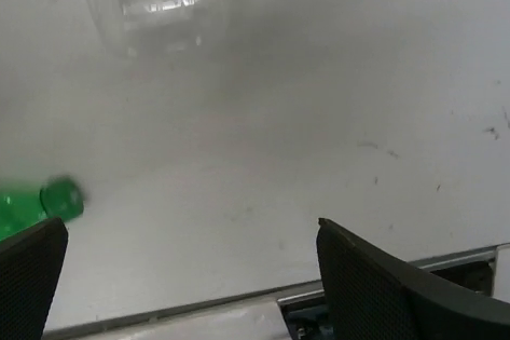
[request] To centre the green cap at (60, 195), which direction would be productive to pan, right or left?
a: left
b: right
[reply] a
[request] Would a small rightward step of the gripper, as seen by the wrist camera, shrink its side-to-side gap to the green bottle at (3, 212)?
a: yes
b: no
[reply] b
